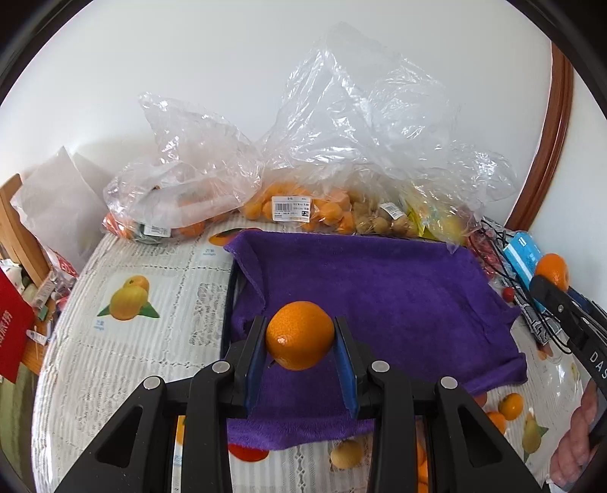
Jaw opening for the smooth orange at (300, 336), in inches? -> 1.3
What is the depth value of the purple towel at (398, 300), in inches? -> 10.3
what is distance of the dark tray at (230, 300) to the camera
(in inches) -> 8.1
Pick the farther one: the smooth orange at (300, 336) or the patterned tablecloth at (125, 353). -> patterned tablecloth
